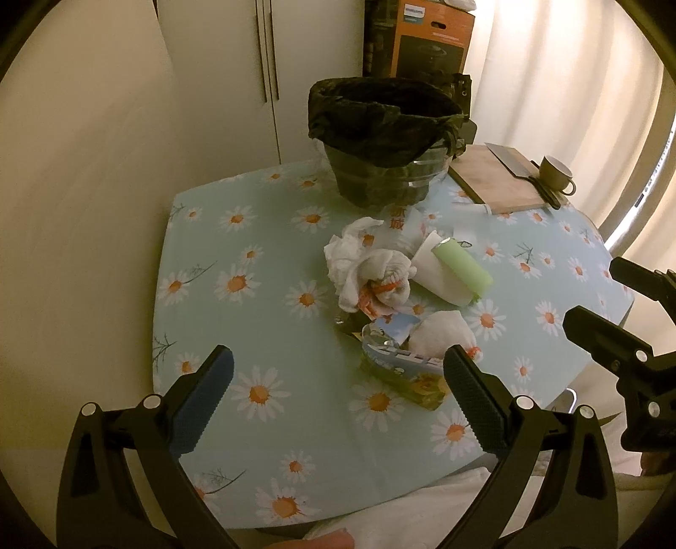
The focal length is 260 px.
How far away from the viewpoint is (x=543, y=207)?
460 mm

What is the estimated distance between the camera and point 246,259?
0.364 m

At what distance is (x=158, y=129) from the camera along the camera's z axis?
0.452 m

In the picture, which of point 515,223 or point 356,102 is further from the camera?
point 515,223

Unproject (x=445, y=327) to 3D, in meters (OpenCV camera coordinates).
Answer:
(0.114, 0.056, 0.254)

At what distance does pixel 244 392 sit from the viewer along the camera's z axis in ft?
0.840

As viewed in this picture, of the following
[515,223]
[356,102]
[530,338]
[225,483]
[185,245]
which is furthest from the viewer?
[515,223]

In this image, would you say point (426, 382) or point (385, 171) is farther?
point (385, 171)

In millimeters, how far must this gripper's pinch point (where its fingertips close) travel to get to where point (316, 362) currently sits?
164

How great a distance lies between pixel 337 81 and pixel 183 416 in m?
0.500

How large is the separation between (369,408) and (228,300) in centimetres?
22.2

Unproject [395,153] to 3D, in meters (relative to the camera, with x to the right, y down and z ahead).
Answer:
(0.072, -0.149, 0.289)

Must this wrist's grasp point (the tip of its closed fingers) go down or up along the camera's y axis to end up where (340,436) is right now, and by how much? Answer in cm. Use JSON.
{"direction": "down", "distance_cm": 13.2}

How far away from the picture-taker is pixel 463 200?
44.9 cm

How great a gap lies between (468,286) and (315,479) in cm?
26.8

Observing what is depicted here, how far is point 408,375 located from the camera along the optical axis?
0.721 feet

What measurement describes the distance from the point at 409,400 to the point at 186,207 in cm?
50.1

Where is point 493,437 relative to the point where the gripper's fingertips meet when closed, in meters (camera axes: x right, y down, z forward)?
(0.049, 0.016, -0.073)

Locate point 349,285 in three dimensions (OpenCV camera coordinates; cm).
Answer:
(1.3, 1.2, 27.4)

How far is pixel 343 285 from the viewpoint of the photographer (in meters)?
0.290

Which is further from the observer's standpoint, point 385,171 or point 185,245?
point 185,245

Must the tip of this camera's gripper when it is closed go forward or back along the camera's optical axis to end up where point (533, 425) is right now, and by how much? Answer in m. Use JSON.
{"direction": "back", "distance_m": 0.081}

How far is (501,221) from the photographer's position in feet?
1.375

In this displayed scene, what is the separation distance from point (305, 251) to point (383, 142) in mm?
185

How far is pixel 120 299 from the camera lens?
26.7 cm

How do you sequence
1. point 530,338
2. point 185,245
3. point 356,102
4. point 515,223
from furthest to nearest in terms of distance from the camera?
point 515,223 → point 185,245 → point 530,338 → point 356,102

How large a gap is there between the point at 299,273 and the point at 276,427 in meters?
0.199
